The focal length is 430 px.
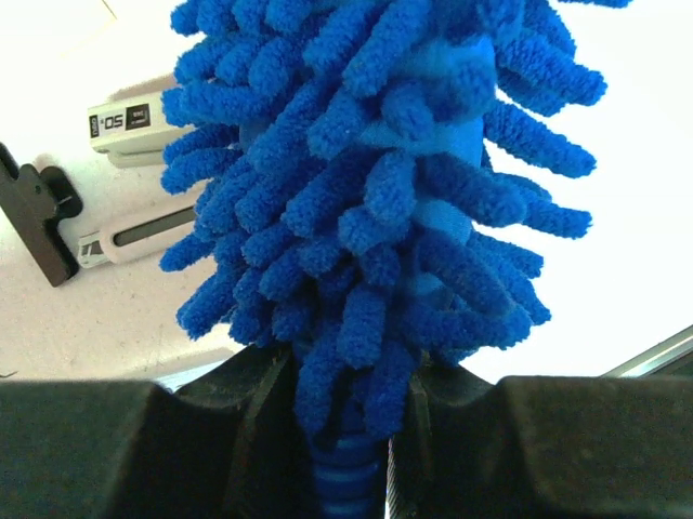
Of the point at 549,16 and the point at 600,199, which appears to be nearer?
the point at 549,16

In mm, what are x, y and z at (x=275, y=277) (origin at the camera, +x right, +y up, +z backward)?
(-15, -4, -88)

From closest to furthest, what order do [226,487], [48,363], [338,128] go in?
1. [226,487]
2. [338,128]
3. [48,363]

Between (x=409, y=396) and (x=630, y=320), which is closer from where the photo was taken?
(x=409, y=396)

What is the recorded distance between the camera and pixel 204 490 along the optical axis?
0.047 meters

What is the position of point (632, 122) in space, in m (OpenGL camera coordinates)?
(0.195, 0.093, -0.287)

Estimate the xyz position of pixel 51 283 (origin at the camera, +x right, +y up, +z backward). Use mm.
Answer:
(-188, -16, -268)

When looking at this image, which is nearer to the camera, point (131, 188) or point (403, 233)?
point (403, 233)

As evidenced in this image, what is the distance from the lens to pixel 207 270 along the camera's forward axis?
10.90 inches

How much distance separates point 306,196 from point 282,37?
3.3cm

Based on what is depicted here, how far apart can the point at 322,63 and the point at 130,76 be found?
0.256m

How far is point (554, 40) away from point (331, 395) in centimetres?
8.6

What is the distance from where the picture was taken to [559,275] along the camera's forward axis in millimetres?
285

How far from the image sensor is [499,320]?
0.082 m

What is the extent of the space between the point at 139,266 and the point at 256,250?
0.721 feet

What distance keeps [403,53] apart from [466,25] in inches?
0.45

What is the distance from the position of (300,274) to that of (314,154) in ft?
0.082

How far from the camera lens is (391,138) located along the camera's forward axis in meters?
0.081

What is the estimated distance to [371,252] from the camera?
83 mm

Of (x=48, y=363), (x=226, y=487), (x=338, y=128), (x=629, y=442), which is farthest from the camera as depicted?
(x=48, y=363)

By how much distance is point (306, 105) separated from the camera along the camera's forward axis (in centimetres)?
8.3

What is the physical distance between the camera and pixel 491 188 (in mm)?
77

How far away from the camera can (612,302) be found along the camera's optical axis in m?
0.286
